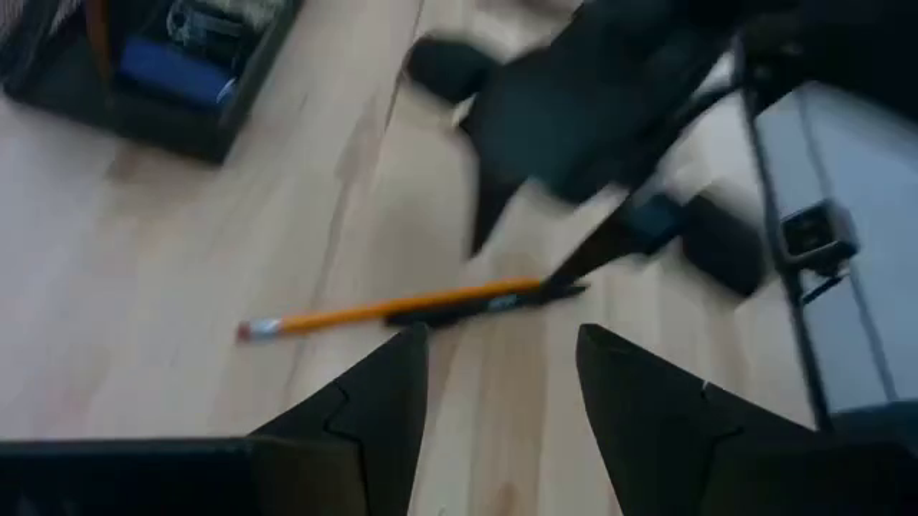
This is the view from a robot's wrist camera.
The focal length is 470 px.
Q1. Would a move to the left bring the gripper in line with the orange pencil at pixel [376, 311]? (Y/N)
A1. Y

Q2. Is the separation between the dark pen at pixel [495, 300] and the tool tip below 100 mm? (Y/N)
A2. N

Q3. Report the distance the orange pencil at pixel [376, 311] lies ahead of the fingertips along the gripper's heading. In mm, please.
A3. 132 mm

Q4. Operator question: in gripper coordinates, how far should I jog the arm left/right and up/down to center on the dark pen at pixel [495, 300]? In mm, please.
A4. 9 mm right, 62 mm down

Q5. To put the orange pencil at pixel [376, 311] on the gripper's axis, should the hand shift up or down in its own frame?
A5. down

